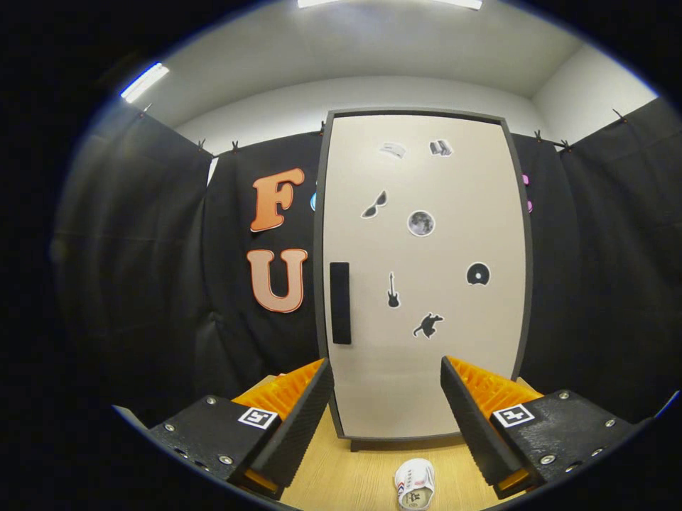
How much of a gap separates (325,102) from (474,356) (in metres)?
1.60

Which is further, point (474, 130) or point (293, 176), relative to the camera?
point (293, 176)

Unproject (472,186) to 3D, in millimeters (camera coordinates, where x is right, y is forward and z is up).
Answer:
(224, 344, 144)

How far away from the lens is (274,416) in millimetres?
74

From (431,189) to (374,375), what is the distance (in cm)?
38.0

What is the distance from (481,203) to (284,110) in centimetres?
141.5

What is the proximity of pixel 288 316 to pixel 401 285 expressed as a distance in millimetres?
719

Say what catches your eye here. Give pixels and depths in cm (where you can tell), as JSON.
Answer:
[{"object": "handle", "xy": [340, 304], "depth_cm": 34.4}, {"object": "shoe", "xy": [415, 484]}, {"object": "cabinet", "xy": [423, 277], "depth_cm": 34.7}, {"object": "tabletop", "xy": [363, 475]}]

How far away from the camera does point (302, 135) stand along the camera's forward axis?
1.04 meters

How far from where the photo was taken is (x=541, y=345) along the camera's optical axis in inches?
27.59

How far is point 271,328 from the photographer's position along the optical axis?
0.96 metres

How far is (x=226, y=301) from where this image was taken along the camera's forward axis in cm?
100.1

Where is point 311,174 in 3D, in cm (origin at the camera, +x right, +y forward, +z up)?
(-14.6, 99.2, 41.3)

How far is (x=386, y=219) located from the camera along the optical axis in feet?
1.20

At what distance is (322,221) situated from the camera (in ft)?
1.23

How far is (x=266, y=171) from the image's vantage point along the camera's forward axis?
105.4 centimetres

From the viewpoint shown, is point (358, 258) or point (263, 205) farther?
point (263, 205)
